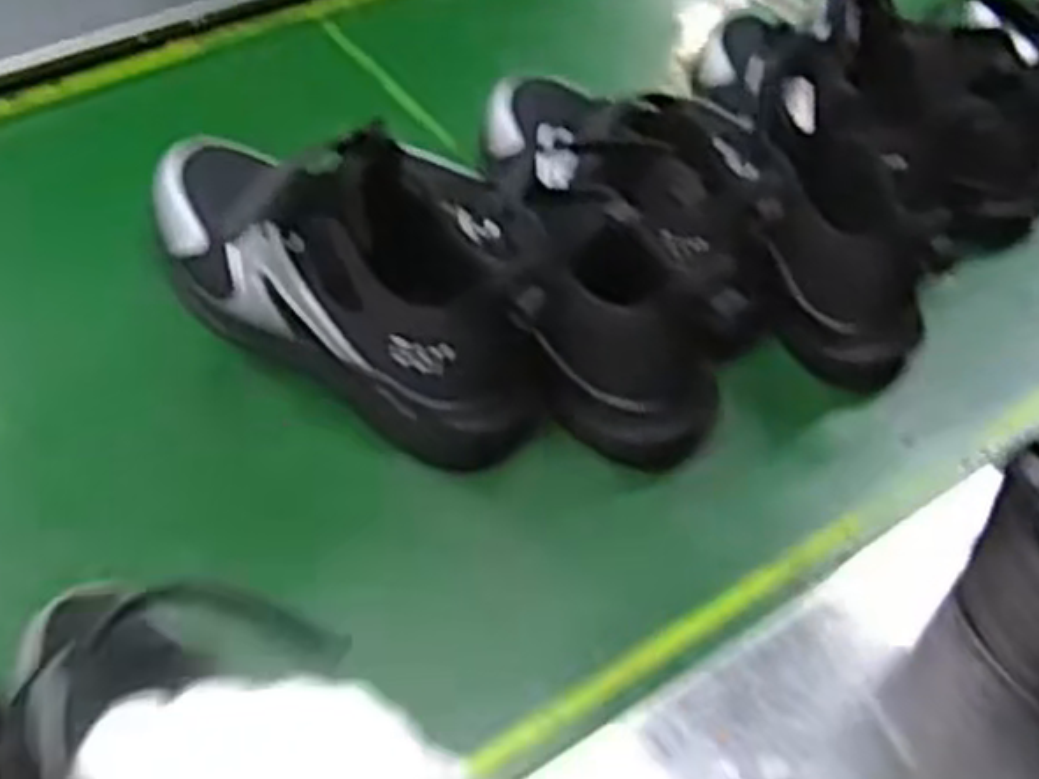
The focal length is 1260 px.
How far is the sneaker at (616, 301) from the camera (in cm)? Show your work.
Opposite edges: (552, 81), (657, 473)
Real span across the view ~ 23.0 cm
Span in the image = sqrt((657 - 552)**2 + (473 - 81)**2) = 406 px
Distance from the camera = focal length * real span / span in the image = 1260 * 23.0 / 406 = 71.4 cm
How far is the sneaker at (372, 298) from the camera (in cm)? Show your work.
Opposite edges: (161, 157), (546, 413)
Real span across the view ~ 24.6 cm
Span in the image = sqrt((546 - 161)**2 + (413 - 157)**2) = 462 px
Distance from the camera = focal length * real span / span in the image = 1260 * 24.6 / 462 = 67.1 cm
